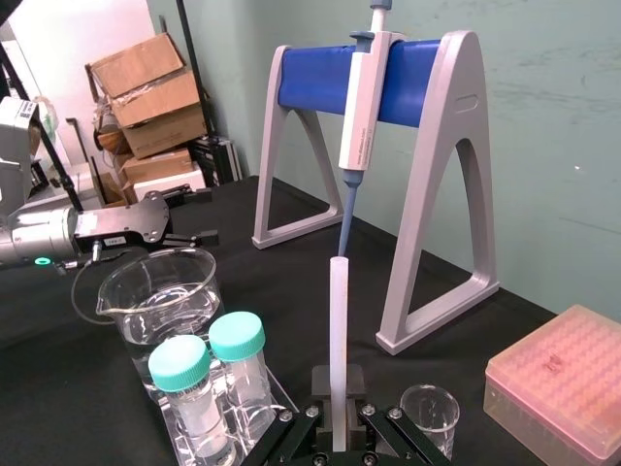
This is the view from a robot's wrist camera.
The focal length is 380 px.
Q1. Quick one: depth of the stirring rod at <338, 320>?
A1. Around 15.5 centimetres

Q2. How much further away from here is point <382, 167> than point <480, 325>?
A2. Around 56.0 centimetres

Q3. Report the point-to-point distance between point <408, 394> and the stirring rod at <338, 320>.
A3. Around 15.1 centimetres

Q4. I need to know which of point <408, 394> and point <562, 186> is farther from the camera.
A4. Point <562, 186>

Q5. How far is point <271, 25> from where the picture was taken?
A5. Around 115.8 centimetres

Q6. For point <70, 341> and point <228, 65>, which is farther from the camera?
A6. Point <228, 65>

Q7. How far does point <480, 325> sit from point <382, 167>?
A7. Around 62.0 centimetres

